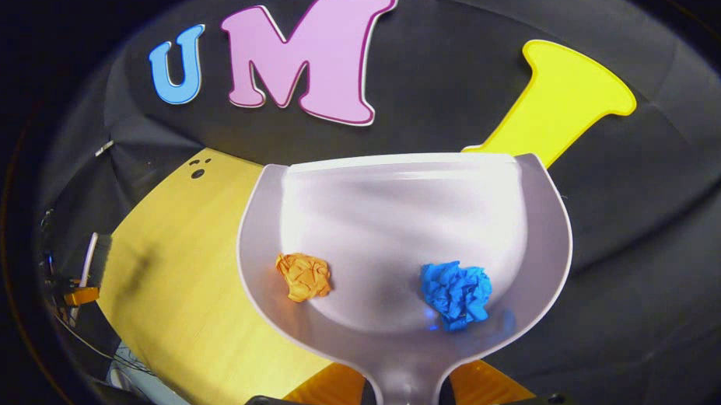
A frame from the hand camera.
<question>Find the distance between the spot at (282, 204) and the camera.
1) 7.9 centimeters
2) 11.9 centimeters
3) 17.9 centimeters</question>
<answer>3) 17.9 centimeters</answer>
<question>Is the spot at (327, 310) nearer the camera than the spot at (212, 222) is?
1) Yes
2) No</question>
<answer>1) Yes</answer>
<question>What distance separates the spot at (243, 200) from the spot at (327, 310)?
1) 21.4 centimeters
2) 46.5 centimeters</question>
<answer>2) 46.5 centimeters</answer>
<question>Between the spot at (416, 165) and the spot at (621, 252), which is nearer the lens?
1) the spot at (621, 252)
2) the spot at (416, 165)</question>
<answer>2) the spot at (416, 165)</answer>
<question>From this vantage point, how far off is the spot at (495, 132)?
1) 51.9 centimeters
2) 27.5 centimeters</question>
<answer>2) 27.5 centimeters</answer>
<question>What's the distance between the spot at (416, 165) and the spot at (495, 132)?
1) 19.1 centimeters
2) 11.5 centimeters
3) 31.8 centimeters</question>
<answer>1) 19.1 centimeters</answer>
